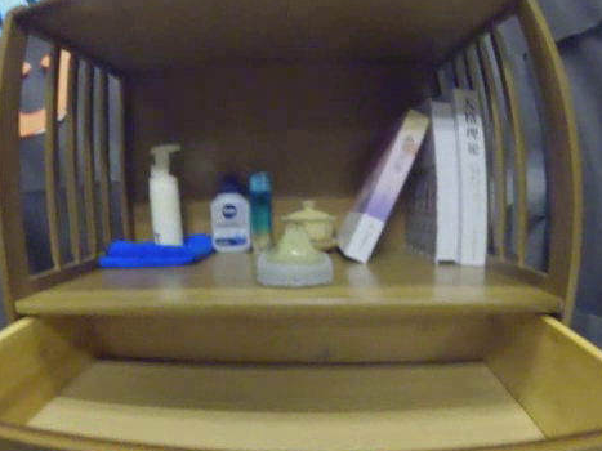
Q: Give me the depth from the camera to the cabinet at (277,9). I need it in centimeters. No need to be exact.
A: approximately 46 cm
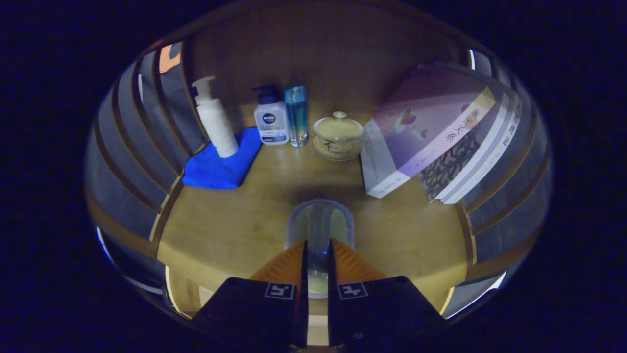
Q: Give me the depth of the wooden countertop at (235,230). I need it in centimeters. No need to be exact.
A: approximately 18 cm
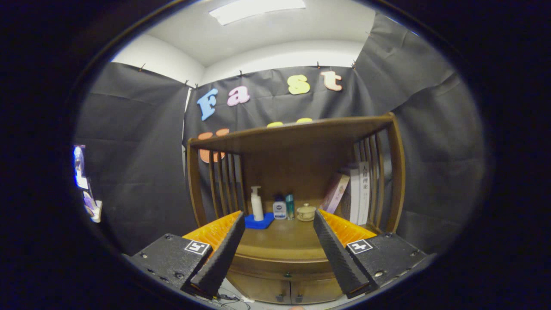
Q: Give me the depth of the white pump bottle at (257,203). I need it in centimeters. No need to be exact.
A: approximately 58 cm
